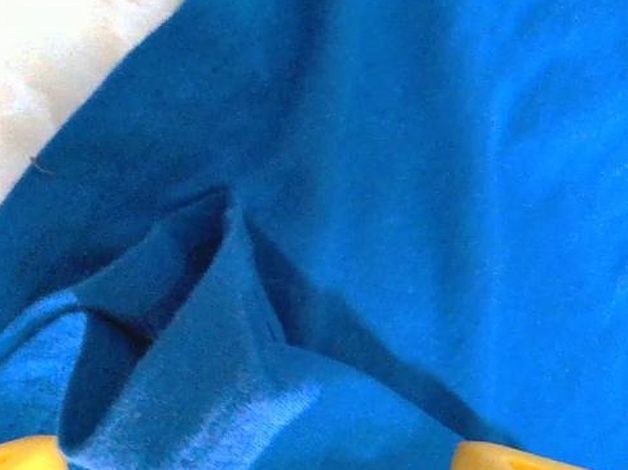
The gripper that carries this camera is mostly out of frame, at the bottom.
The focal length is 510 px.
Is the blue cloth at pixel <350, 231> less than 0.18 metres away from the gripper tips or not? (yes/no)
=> yes
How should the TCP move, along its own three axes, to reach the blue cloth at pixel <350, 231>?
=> 0.026 metres to the right / 0.021 metres up / 0.066 metres forward
